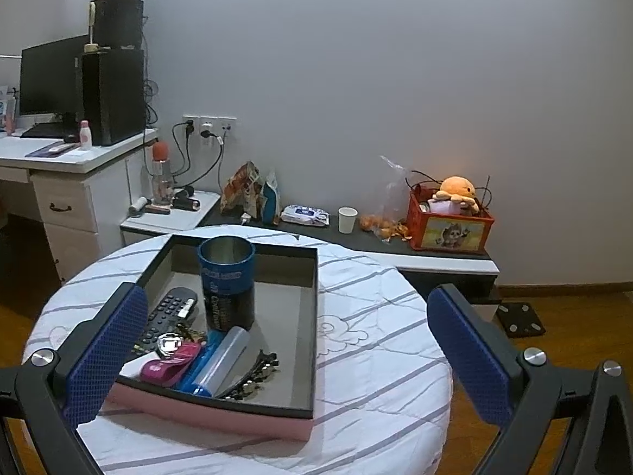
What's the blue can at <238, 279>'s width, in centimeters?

6.1cm.

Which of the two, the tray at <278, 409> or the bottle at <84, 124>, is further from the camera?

The bottle.

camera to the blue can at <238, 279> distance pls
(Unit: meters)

0.371m.

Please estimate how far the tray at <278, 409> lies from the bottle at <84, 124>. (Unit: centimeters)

120.9cm.

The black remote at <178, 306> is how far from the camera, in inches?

16.5in.

